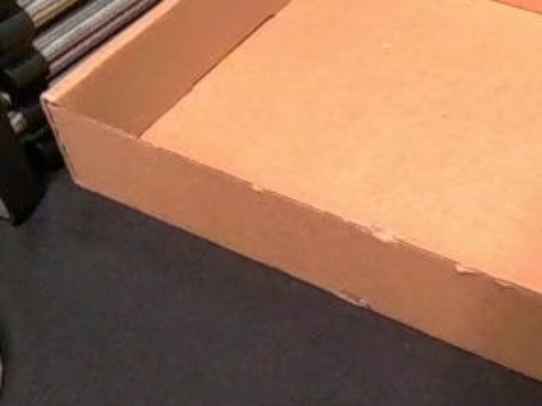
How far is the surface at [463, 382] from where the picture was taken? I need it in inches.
8.4 inches
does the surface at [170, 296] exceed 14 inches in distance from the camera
no
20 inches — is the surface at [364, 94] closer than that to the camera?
yes
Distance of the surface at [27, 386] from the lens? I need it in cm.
23.0 centimetres
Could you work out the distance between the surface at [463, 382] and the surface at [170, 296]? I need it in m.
0.099 metres
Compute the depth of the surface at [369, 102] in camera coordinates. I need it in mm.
310 millimetres
